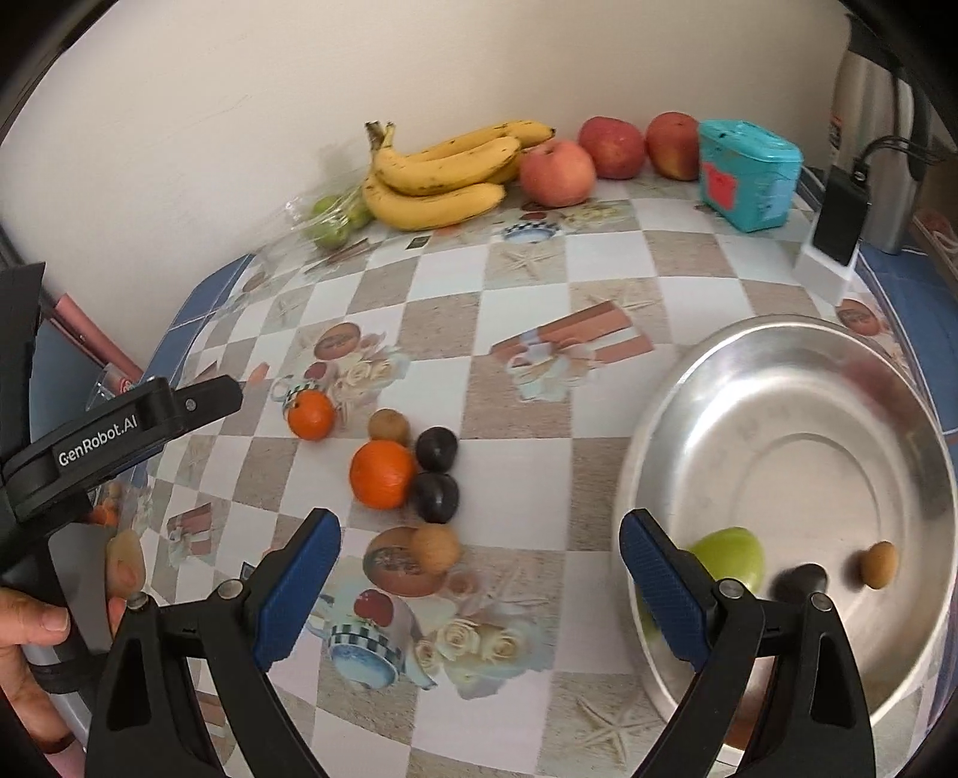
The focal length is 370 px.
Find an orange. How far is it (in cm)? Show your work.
Pixel: (384, 465)
Opposite edges: (369, 506), (392, 441)
Span in the image = √((392 − 369)² + (506 − 441)²) = 69 px
Physical span ≈ 3.9 cm
Depth = focal length × physical span / span in the image = 370 × 3.9 / 69 = 20.9 cm
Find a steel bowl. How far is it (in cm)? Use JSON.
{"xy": [786, 430], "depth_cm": 15.6}
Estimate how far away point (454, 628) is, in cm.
16.7
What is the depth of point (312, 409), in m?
0.241
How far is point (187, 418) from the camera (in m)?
0.120
